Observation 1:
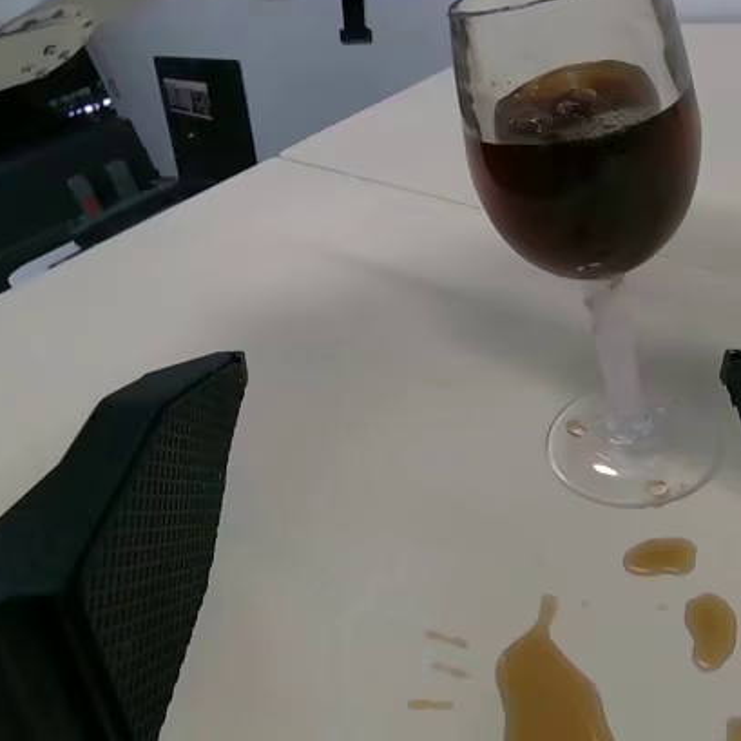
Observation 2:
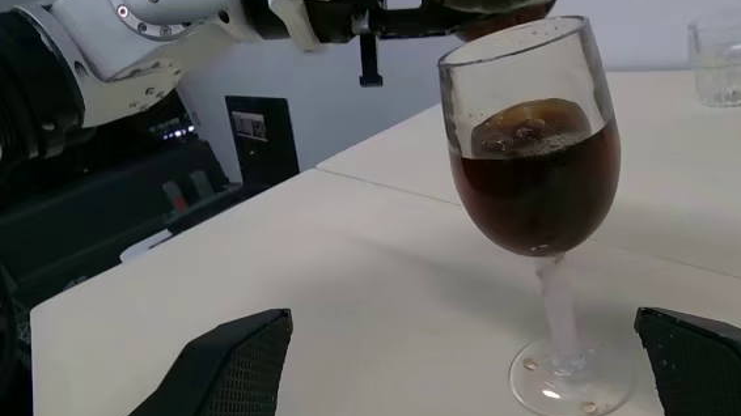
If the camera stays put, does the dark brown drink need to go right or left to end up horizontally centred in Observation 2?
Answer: left
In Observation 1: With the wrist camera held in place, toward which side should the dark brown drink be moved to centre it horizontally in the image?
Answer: left
